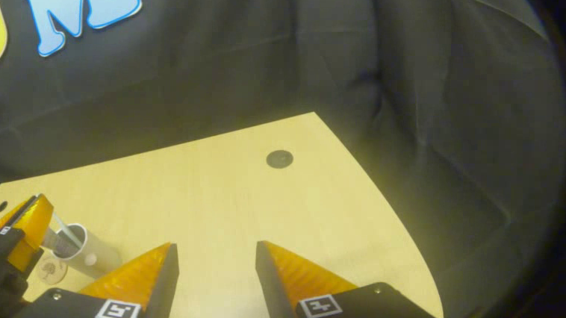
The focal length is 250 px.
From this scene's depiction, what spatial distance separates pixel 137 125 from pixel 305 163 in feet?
1.41

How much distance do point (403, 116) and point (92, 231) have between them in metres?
0.78

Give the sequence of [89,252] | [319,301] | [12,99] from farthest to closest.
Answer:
1. [12,99]
2. [89,252]
3. [319,301]

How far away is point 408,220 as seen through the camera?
648mm

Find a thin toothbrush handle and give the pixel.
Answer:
[60,231]

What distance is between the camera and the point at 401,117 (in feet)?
1.98

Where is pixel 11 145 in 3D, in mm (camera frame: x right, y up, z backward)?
(-922, 57, -454)

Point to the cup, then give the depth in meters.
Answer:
[85,246], 0.230 meters

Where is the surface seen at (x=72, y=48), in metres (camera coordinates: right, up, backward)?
(-0.479, 0.320, -0.373)

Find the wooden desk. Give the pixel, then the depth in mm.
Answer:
[212, 193], 441 mm

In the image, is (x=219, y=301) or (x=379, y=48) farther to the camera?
(x=379, y=48)

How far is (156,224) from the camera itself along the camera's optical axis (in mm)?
377

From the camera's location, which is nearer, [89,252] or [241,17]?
[89,252]

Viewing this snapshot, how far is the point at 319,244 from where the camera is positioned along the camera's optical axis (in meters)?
0.35

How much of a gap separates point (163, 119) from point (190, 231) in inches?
13.58

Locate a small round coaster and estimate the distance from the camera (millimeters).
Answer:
(51,272), 235 millimeters

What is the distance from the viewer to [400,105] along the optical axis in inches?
23.21

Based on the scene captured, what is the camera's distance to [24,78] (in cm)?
36.0

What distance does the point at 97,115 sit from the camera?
495mm

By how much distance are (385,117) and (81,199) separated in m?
0.82

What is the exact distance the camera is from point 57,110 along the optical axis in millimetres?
449
